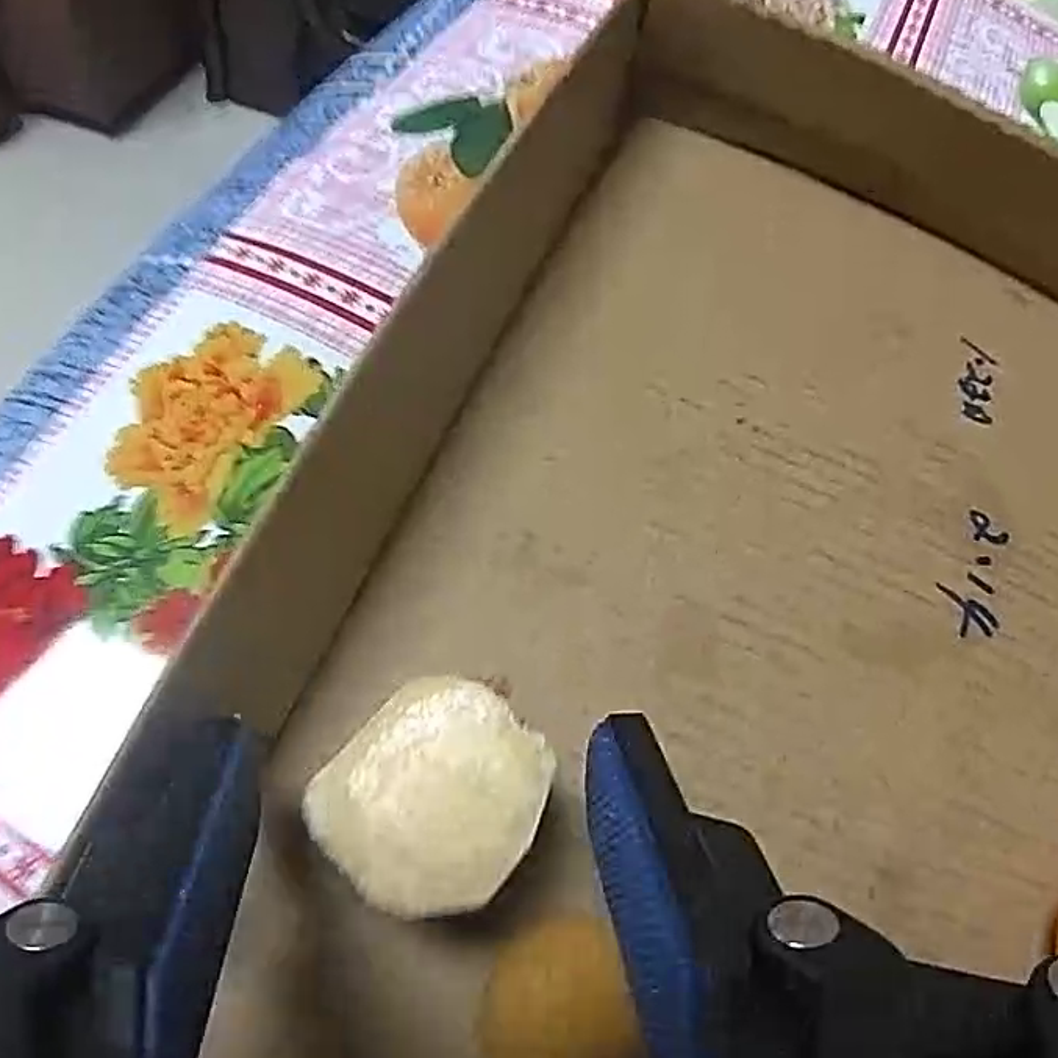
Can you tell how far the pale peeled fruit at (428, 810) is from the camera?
12 centimetres

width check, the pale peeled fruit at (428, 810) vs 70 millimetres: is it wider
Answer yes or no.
No

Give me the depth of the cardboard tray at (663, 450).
17 centimetres

